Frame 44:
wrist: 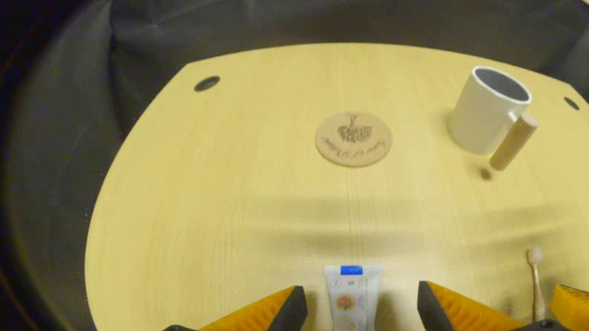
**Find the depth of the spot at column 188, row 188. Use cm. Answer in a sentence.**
It's 26.0 centimetres away.

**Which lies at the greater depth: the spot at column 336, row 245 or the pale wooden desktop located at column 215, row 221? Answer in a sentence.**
The pale wooden desktop located at column 215, row 221 sits farther back.

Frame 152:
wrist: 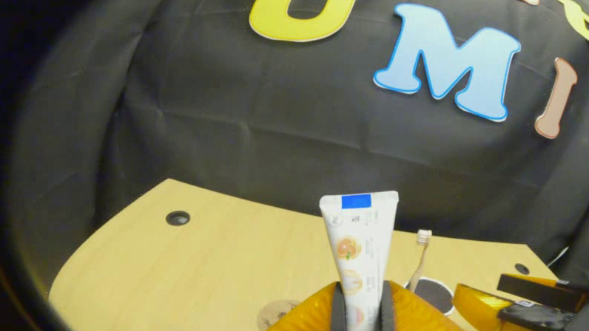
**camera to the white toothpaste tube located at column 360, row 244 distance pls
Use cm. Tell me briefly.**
Estimated at 10.3 centimetres.

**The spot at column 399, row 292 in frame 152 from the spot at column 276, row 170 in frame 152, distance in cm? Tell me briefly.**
Close to 60.8 centimetres.

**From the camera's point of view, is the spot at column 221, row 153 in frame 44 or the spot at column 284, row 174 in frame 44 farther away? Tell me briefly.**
Looks like the spot at column 221, row 153 in frame 44.

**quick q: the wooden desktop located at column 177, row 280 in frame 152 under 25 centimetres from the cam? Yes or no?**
No.

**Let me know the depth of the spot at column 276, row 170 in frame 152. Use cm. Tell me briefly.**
About 70.0 centimetres from the camera.

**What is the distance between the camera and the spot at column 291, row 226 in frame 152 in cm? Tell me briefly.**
55.8 centimetres from the camera.

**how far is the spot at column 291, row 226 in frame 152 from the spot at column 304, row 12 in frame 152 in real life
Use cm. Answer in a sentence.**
I get 68.3 centimetres.

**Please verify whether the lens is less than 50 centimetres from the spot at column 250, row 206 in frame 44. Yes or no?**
Yes.

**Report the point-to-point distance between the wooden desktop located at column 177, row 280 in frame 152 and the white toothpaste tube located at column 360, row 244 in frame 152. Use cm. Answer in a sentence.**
The distance is about 38.4 centimetres.

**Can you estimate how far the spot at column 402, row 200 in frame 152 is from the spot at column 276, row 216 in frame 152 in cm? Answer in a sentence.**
That's roughly 36.7 centimetres.

